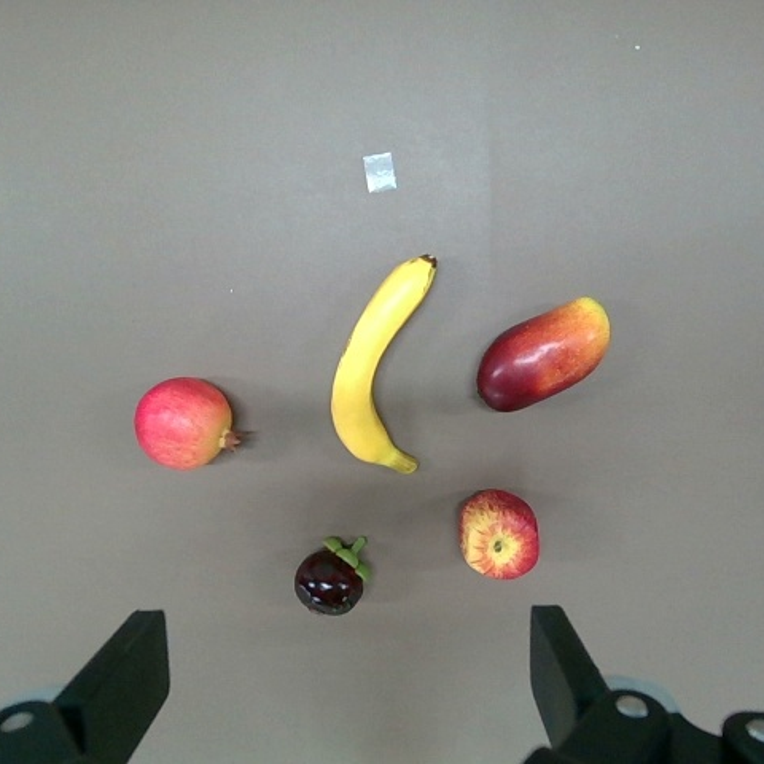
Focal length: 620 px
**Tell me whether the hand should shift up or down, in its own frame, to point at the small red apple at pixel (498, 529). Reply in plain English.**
It's down in the gripper's frame.

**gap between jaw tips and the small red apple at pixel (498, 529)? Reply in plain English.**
About 0.363 m straight-line.

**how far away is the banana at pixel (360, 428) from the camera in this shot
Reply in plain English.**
Close to 0.527 m.

